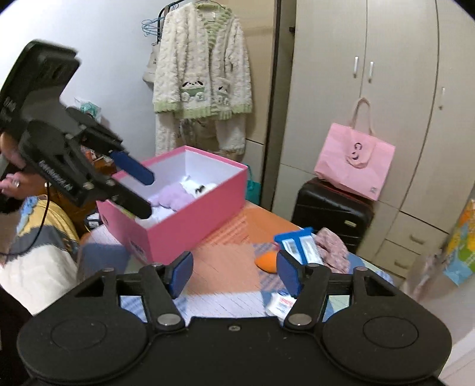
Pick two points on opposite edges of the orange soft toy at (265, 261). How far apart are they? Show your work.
Actual size ≈ 3.5 cm
Edge pixels: (265, 271), (266, 251)
Size in pixels = √((266 - 265)² + (271 - 251)²) = 20 px
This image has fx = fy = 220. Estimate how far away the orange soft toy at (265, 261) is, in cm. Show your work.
Distance from the camera = focal length × actual size / size in pixels = 220 × 3.5 / 20 = 38.5 cm
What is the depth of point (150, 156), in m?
1.62
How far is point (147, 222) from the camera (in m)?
0.46
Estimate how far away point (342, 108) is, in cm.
83.9
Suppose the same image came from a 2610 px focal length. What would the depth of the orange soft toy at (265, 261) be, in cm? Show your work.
Distance from the camera = focal length × actual size / size in pixels = 2610 × 3.5 / 20 = 456.8 cm
